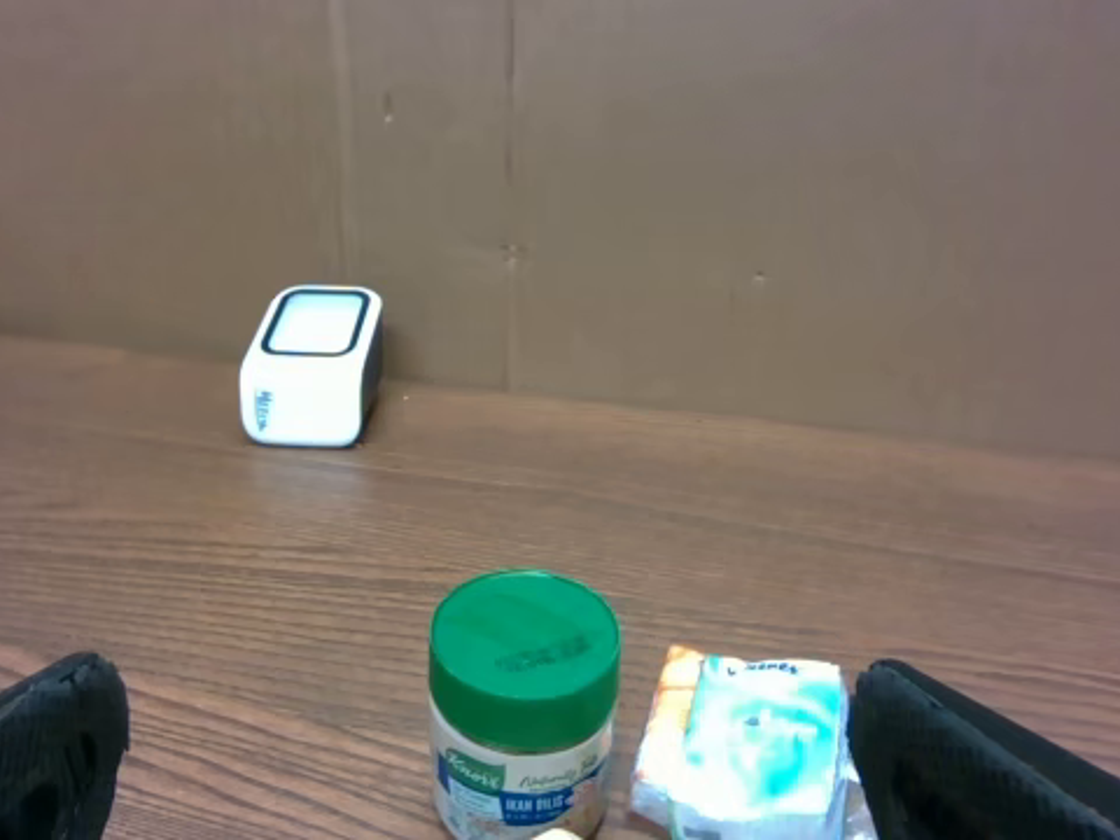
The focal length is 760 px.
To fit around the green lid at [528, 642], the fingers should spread 6 centimeters.
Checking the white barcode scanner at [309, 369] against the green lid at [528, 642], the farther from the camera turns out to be the white barcode scanner.
